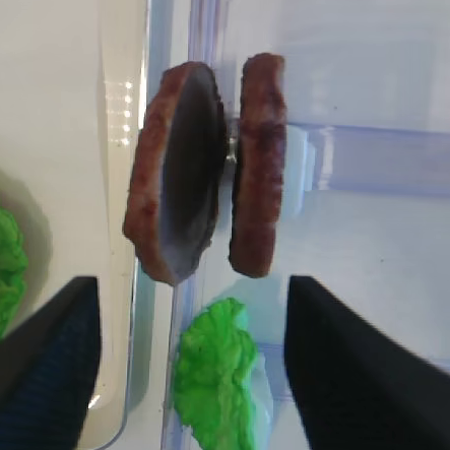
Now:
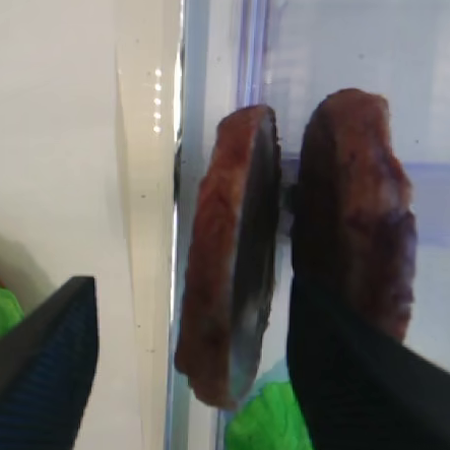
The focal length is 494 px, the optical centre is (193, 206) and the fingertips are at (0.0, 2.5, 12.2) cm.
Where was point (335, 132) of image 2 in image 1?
[246, 80]
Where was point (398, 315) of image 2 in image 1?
[273, 194]
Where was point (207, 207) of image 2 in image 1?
[149, 123]
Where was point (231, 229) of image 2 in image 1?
[163, 134]
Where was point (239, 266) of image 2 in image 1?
[170, 164]
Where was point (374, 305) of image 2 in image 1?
[258, 188]
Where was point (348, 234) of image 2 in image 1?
[242, 139]
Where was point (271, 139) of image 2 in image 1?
[212, 94]
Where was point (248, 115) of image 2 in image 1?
[186, 65]
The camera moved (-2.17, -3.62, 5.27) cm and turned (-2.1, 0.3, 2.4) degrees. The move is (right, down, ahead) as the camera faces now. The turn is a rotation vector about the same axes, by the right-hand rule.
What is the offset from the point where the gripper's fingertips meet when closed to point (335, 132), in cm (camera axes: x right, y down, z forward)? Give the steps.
Same point in image 1: (246, 80)
Lens distortion: small
Corrected for the turn = (246, 80) rotated by (2.1, -0.3, -2.4) degrees = (238, 59)
Parallax in x = 238 - 335 = -97 px
Pixels from centre = 238 - 193 = 45 px
Depth = (focal length · move right - pixels from centre · move ahead) / parallax = (494 · (-2.17) - 45 · 5.27) / (-97) = (-1071.98 - 237.15) / (-97) = -1309.13 / (-97) = 13.5 cm
Right of the camera = (x - centre x) · depth / focal length = (335 - 193) · 13.5 / 494 = 3.9 cm
Down from the camera = (y - centre y) · depth / focal length = (132 - 206) · 13.5 / 494 = -2.0 cm
Offset = (right, down, depth) - fingertips = (3.9, -2.0, 13.5) - (0.0, 2.5, 12.2) = (3.9, -4.5, 1.3) cm
Between the fingers? no
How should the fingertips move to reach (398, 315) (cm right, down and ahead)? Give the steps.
Same point in image 1: (273, 194)
Lens distortion: small
Corrected for the turn = (273, 194) rotated by (2.1, -0.3, -2.4) degrees = (270, 173)
Parallax in y = 173 - 315 = -142 px
Pixels from centre = 173 - 206 = -33 px
Depth = (focal length · move down - pixels from centre · move ahead) / parallax = (494 · (-3.62) - (-33) · 5.27) / (-142) = (-1788.28 - (-173.91)) / (-142) = -1614.37 / (-142) = 11.4 cm
Right of the camera = (x - centre x) · depth / focal length = (398 - 193) · 11.4 / 494 = 4.7 cm
Down from the camera = (y - centre y) · depth / focal length = (315 - 206) · 11.4 / 494 = 2.5 cm
Offset = (right, down, depth) - fingertips = (4.7, 2.5, 11.4) - (0.0, 2.5, 12.2) = (4.7, 0.0, -0.8) cm
Between the fingers? maybe
